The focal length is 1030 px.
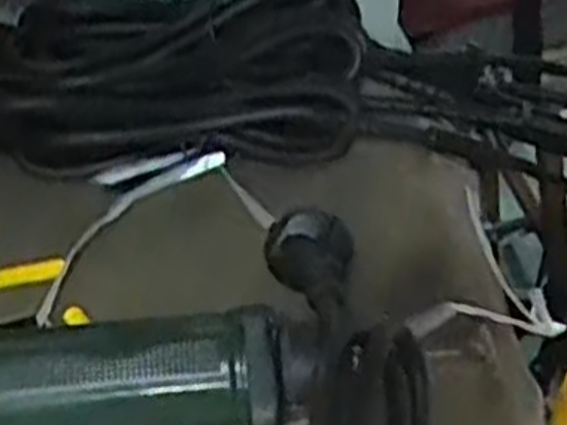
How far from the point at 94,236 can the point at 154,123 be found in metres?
0.064

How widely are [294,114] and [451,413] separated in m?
0.186

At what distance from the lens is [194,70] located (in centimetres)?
48.5

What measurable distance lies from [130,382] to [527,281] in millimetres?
1183

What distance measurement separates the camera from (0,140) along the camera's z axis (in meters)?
0.469

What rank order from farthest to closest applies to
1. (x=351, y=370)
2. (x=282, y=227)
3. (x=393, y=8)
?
1. (x=393, y=8)
2. (x=282, y=227)
3. (x=351, y=370)

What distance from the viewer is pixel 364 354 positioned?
0.326m

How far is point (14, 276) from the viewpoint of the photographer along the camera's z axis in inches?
16.59

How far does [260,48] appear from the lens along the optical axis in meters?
0.493

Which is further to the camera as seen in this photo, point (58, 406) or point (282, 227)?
point (282, 227)

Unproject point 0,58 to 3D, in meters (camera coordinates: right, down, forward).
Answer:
(-0.130, -0.071, 0.480)

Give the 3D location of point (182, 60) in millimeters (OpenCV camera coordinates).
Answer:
(-47, -71, 484)

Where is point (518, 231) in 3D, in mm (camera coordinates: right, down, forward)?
(302, 25, 1326)

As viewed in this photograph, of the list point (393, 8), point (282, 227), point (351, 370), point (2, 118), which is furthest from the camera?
point (393, 8)

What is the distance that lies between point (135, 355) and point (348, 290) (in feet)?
0.260

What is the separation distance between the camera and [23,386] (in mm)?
331

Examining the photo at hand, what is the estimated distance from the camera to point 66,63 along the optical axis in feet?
1.585

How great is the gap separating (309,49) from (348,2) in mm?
36

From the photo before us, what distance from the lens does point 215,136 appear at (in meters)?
0.480

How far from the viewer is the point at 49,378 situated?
0.333m

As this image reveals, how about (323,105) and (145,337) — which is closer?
(145,337)

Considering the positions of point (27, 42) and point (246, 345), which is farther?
point (27, 42)

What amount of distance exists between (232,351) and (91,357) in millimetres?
46
